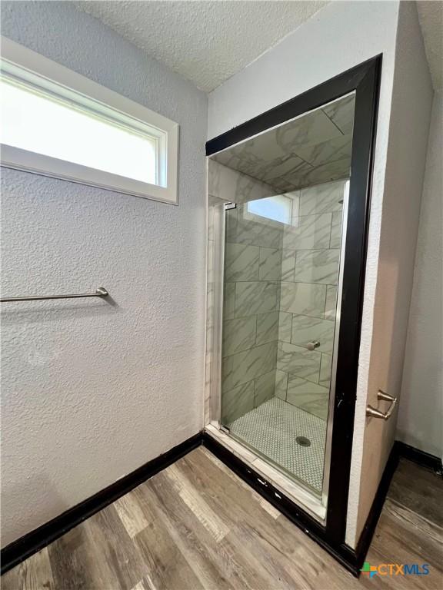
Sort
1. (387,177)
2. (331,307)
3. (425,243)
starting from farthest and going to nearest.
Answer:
(331,307) > (425,243) > (387,177)

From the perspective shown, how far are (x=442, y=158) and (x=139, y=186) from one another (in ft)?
5.88

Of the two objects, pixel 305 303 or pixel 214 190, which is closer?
pixel 214 190

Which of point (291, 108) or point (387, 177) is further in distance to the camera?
point (291, 108)

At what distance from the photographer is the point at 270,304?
2086 mm

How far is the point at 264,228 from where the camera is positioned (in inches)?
75.5

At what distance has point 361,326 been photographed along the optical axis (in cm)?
88

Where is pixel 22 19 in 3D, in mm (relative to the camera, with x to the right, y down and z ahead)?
(-735, -1019, 843)

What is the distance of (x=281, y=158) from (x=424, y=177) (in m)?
0.90

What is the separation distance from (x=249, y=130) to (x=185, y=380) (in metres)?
1.52

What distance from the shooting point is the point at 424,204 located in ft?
4.76

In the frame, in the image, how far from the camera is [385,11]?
79 centimetres

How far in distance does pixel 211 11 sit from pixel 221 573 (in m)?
2.33

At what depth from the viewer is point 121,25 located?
102 centimetres

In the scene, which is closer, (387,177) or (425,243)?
(387,177)

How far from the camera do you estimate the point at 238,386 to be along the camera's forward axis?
6.27ft

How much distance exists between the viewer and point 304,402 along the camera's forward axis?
204 centimetres

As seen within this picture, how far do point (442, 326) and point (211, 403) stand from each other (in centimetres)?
161

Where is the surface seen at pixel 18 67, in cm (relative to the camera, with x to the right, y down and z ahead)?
(-77, -86, 87)

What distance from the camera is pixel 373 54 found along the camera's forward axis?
82 centimetres

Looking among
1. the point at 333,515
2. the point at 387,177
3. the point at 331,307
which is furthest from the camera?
the point at 331,307

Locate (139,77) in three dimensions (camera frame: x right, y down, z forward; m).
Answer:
(-0.41, -1.10, 1.15)

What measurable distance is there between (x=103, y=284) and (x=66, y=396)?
1.76 feet
